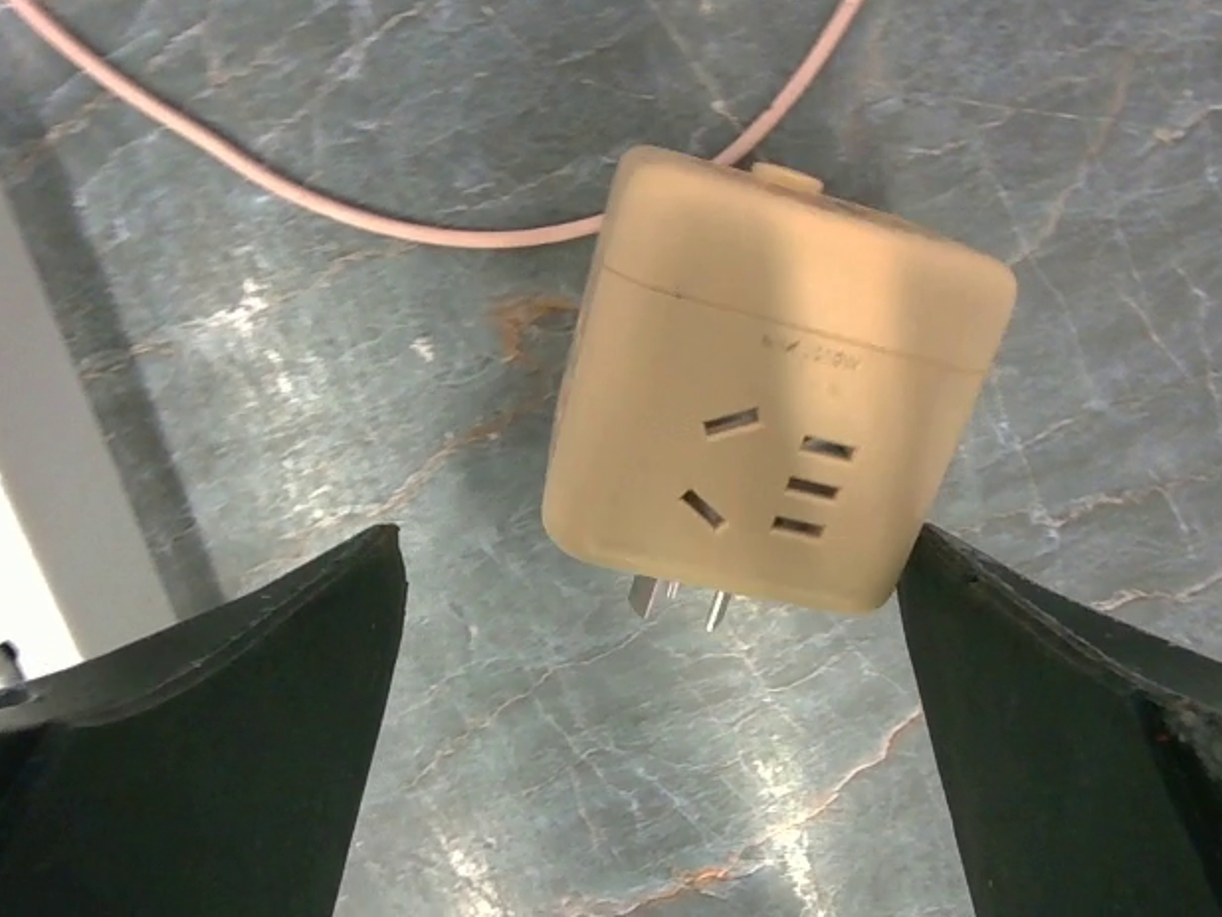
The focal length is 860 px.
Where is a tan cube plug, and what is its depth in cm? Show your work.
Location: (777, 442)
Edge pixels: (572, 354), (954, 453)
Size in pixels = √((954 − 572)² + (453 − 354)²) = 395 px
True size ≈ 5.8 cm
Depth = focal length × true size ÷ size in pixels = 860 × 5.8 ÷ 395 = 12.6 cm
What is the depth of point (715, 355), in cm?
11.7
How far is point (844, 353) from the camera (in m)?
0.12
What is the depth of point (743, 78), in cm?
15.8
